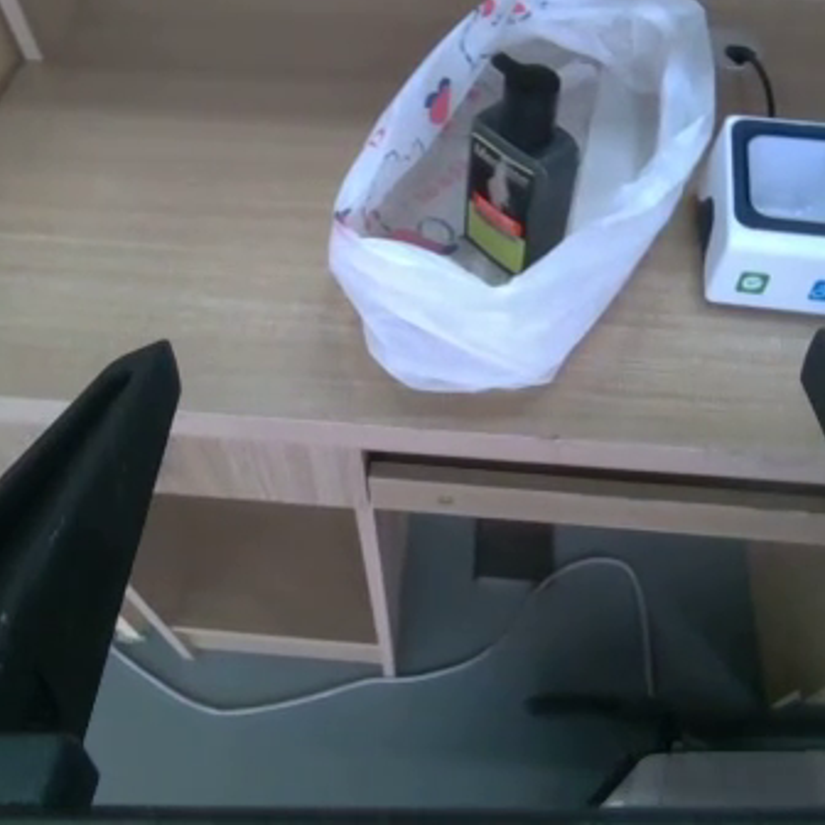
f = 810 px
Prompt: Could you say which is larger in real life, the bag near (465, 335) or the bottle?
Response: the bag

Prompt: What should the robot do to move the bottle near (524, 158) to where the bag near (465, 335) is? Give the distances along the camera's left/right, up/down and forward/back.
Response: 3.5cm to the left, 10.1cm down and 2.6cm back

